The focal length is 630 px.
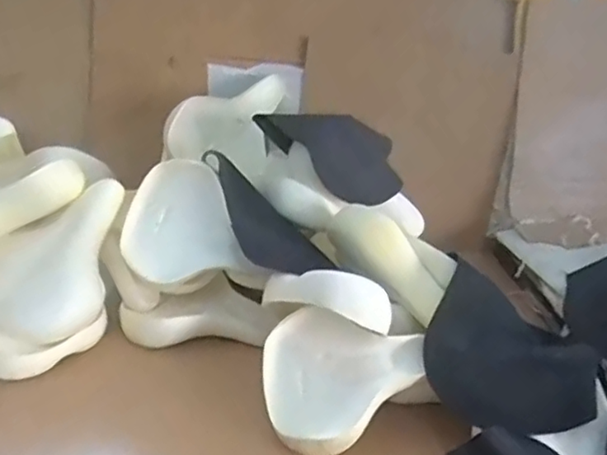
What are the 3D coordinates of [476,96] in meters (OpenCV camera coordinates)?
(0.325, -0.246, 1.192)

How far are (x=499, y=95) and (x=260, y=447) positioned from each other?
0.76 m

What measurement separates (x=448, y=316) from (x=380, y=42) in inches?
26.05

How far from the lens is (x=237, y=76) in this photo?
1134 mm

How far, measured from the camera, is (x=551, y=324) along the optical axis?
1.13 meters

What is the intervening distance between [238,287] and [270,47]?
0.46m

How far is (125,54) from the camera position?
45.39 inches

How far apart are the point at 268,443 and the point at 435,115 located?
753 mm

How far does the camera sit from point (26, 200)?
2.890 ft

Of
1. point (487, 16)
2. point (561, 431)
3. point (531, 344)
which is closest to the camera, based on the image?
point (561, 431)

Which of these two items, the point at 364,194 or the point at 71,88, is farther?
the point at 71,88

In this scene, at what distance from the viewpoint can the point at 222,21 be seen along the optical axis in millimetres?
1145

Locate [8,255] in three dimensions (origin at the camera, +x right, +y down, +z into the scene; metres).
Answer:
(-0.393, 0.037, 0.845)

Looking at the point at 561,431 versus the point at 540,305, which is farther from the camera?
the point at 540,305

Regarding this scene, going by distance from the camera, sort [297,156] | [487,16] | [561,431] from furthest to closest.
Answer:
[487,16]
[297,156]
[561,431]

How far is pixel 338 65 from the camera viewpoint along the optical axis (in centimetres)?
132.4

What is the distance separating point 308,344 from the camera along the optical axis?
825mm

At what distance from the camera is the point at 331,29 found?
4.221 ft

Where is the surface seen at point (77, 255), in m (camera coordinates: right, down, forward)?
(-0.311, 0.039, 0.875)

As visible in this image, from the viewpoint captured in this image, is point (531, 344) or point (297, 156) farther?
point (297, 156)

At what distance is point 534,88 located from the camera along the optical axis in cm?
110.7

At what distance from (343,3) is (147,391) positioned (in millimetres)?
824

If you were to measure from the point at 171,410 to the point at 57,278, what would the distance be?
23.6 cm
